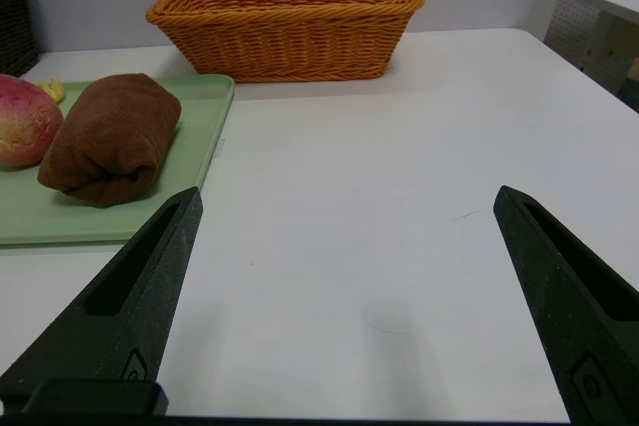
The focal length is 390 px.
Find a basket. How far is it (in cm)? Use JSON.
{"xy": [256, 40], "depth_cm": 41.4}
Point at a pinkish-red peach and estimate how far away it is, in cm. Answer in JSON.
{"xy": [9, 114], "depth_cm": 30.9}
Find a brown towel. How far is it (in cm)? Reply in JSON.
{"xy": [106, 151], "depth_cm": 27.1}
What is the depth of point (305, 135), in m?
0.366
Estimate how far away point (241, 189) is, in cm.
30.8
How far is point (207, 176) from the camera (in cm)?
32.3
